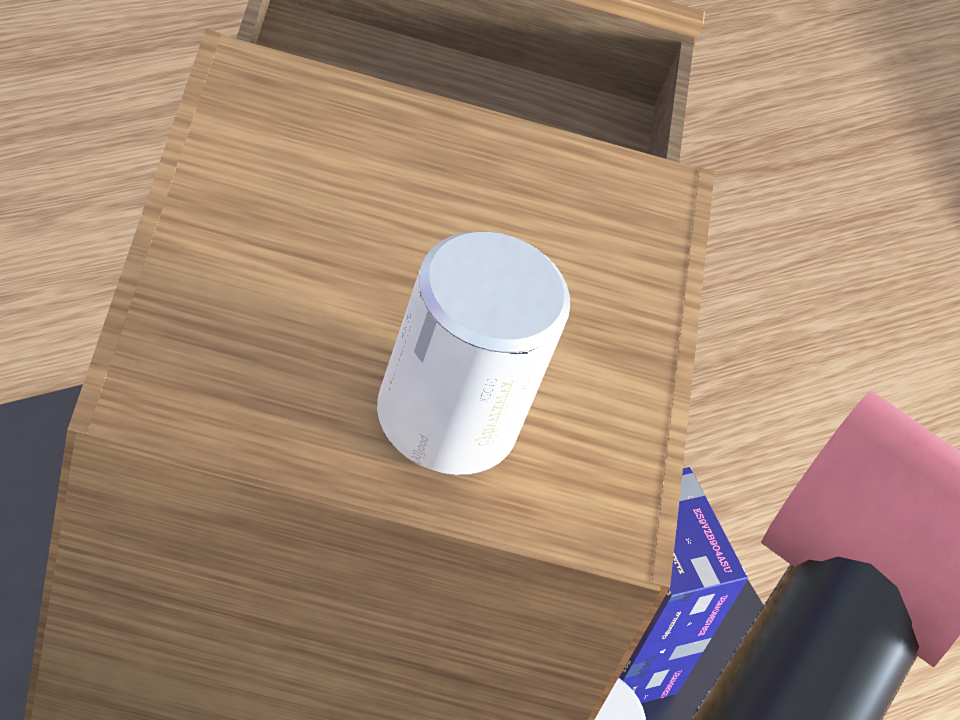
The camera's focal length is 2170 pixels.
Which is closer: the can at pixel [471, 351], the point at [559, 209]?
The can at pixel [471, 351]
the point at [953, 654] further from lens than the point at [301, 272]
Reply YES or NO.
YES
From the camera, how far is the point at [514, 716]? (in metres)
~1.19 m
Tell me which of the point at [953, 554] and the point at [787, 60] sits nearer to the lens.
The point at [953, 554]
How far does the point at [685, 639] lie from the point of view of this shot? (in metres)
~1.49 m
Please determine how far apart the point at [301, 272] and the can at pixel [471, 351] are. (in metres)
~0.17 m
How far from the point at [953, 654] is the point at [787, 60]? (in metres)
~1.00 m
